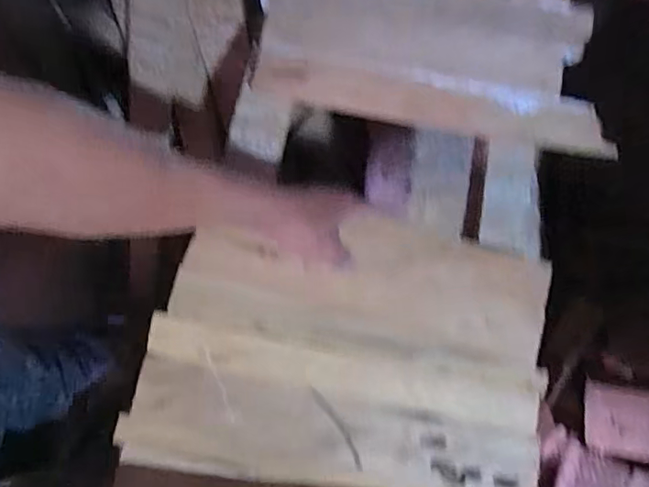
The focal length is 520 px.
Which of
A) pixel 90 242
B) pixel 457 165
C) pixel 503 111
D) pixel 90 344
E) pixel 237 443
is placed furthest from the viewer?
pixel 457 165

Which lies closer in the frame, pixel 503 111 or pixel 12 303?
pixel 503 111

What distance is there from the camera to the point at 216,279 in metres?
0.54

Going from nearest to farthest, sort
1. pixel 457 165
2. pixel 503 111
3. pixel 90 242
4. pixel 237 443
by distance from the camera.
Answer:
1. pixel 237 443
2. pixel 503 111
3. pixel 90 242
4. pixel 457 165

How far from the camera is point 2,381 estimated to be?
506 mm

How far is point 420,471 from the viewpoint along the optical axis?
51.1cm

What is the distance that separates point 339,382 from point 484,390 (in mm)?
150

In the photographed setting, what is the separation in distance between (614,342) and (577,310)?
9.5 centimetres

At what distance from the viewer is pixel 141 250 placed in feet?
2.50

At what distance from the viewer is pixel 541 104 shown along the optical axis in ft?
1.96

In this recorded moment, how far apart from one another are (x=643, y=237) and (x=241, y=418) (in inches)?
37.18

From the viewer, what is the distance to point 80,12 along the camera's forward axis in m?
1.00

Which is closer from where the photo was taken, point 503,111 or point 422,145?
point 503,111

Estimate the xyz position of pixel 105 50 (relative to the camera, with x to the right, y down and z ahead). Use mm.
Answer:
(-455, -401, 1074)

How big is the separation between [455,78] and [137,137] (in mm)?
385

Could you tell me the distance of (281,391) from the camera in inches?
20.77

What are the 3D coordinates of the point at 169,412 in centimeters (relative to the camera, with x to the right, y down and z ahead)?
(-15.8, 17.2, 52.5)

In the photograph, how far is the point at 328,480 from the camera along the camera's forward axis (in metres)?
0.51

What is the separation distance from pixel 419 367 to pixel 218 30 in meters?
0.59

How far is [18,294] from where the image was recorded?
72.1cm

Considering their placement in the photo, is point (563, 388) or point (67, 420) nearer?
point (67, 420)

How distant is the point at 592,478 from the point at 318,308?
35.58 inches

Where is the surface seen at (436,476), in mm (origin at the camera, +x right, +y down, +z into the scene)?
(111, 231, 511)
